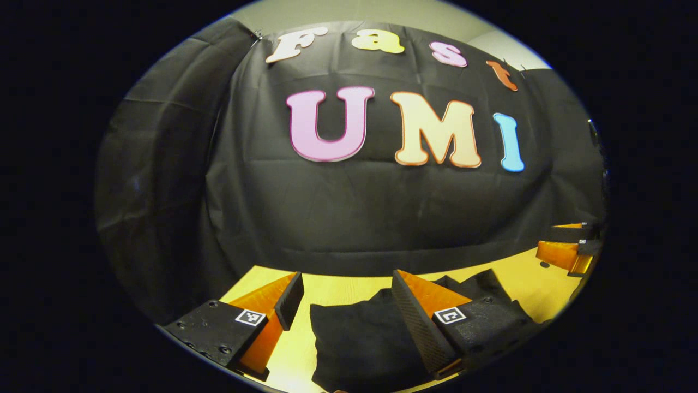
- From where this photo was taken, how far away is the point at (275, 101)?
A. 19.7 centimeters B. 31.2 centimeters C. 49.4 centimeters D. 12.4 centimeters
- C
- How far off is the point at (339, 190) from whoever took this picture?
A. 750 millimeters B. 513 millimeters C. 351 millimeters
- B
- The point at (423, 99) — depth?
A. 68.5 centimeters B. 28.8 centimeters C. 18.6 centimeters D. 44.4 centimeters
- D
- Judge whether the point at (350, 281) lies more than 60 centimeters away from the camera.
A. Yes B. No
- B
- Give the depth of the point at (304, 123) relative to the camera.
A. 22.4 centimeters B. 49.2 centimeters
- B
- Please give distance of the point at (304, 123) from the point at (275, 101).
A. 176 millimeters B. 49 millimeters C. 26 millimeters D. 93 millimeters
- A
